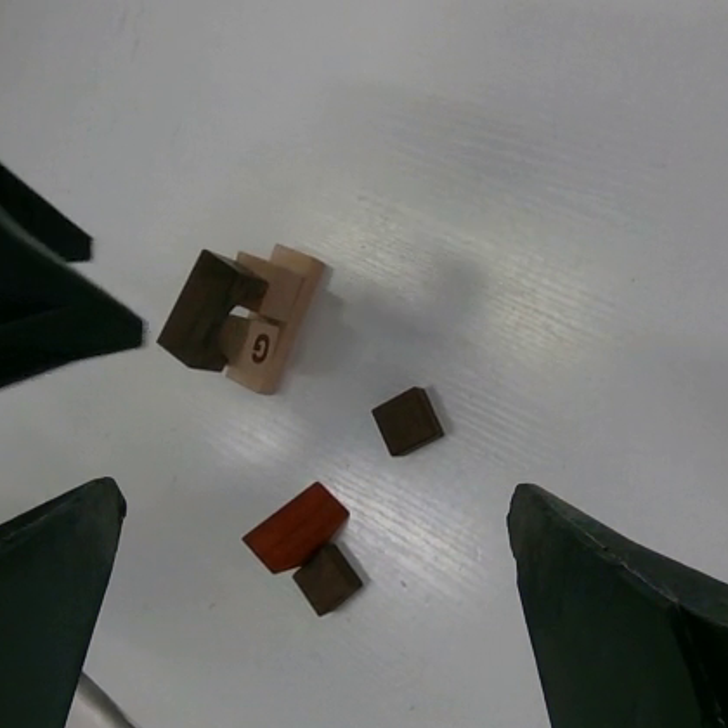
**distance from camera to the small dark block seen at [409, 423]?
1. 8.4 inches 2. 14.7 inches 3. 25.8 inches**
2

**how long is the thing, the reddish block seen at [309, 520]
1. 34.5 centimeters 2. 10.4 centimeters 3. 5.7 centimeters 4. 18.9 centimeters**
3

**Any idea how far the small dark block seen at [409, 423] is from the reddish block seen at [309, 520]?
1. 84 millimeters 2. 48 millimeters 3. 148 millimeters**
1

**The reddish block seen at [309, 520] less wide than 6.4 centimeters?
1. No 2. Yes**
2

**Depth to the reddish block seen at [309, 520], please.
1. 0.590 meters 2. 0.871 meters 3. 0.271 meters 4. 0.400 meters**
4

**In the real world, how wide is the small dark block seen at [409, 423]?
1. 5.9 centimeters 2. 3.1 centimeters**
2

